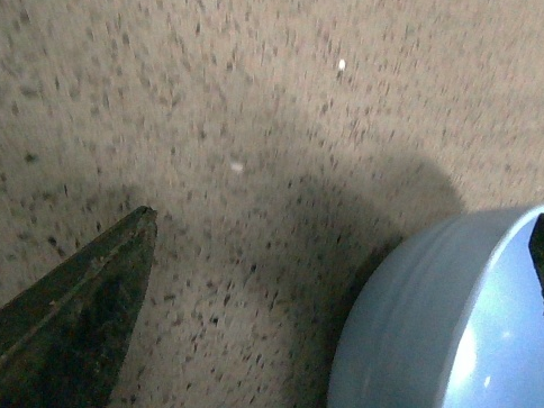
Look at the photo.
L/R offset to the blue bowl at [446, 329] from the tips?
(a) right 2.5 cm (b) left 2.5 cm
a
